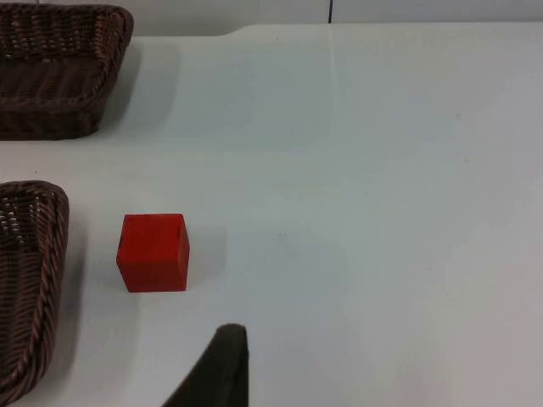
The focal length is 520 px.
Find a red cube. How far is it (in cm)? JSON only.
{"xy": [153, 253], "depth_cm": 40.7}
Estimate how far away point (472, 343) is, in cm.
40.9
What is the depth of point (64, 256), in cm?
39.9
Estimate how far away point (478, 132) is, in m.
0.571
